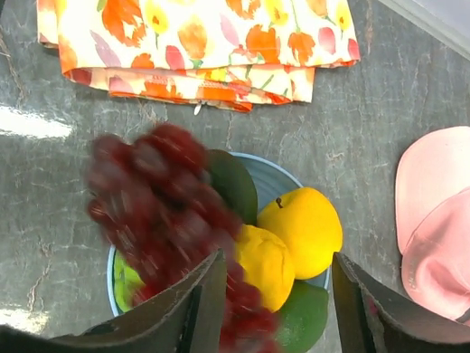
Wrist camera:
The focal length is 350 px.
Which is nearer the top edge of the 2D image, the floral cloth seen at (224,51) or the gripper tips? the floral cloth seen at (224,51)
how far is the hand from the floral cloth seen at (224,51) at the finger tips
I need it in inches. 9.0 inches
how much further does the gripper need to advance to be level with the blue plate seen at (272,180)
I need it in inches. 6.2 inches
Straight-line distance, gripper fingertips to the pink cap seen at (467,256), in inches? 11.7 inches
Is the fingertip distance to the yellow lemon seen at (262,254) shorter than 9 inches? yes
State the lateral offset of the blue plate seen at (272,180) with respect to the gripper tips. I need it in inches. 0.3 inches to the left
